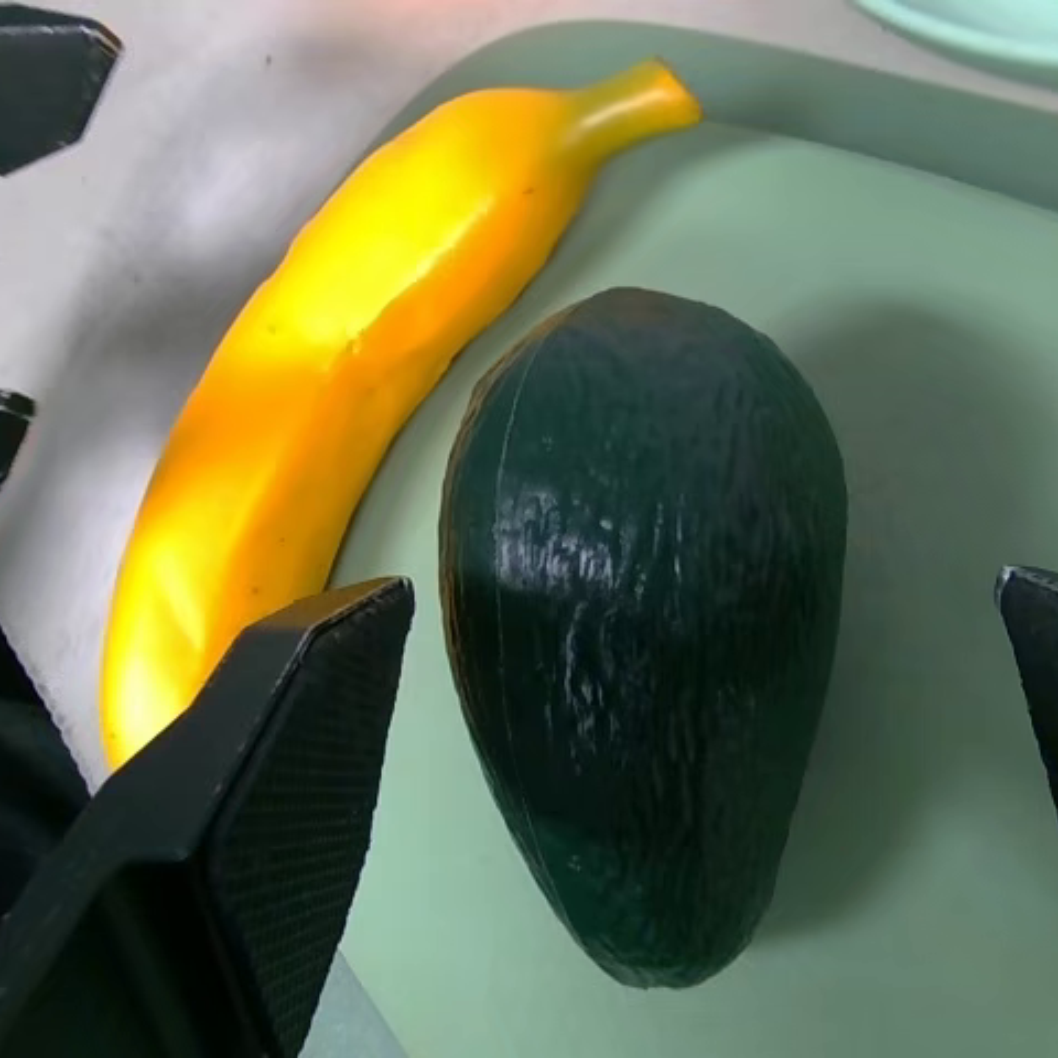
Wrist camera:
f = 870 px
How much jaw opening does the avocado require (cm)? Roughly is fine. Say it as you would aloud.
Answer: Five centimetres
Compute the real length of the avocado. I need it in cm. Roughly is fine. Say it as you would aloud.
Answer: Eight centimetres
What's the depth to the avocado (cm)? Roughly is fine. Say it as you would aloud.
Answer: Nine centimetres
